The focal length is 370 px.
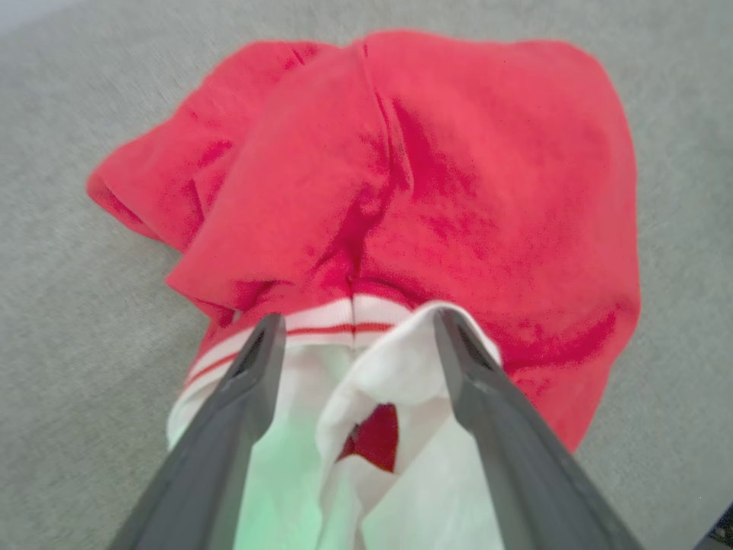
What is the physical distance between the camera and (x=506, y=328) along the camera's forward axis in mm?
131

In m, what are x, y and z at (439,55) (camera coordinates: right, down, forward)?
(0.023, -0.069, 0.119)

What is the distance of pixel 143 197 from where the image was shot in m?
0.152

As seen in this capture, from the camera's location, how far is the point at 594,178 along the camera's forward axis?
13.3 cm

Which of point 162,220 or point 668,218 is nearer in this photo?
point 162,220

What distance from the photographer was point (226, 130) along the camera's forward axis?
0.540ft

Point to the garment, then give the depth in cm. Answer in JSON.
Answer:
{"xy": [450, 167], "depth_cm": 12.1}

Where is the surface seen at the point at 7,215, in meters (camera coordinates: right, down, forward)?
(-0.179, -0.030, 0.180)

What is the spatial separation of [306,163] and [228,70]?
0.100 m

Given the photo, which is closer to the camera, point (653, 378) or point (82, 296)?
point (82, 296)

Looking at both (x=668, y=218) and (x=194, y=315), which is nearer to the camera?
(x=194, y=315)

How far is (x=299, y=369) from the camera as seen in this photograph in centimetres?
12.2

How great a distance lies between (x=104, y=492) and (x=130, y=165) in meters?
0.137

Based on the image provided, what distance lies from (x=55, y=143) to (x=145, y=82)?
59 millimetres

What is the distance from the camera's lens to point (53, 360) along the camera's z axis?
159 millimetres

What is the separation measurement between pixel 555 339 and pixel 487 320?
0.028 m

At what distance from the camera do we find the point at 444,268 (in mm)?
129

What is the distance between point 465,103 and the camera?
0.120m
